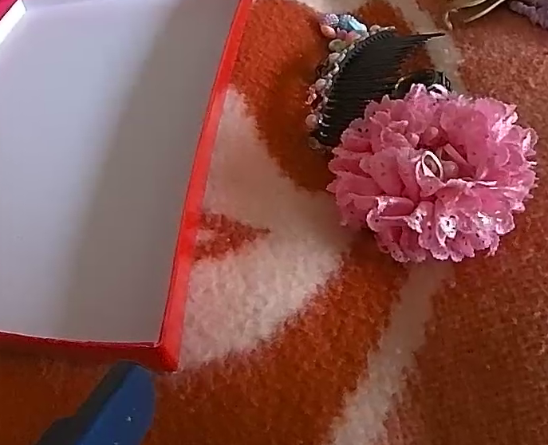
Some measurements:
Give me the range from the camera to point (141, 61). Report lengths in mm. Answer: 296 millimeters
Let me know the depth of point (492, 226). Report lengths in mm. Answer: 179 millimeters
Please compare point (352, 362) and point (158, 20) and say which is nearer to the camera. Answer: point (352, 362)
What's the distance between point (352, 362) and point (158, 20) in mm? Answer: 266 millimeters
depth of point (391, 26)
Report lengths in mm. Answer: 324 millimeters
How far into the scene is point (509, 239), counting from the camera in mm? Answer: 192 millimeters
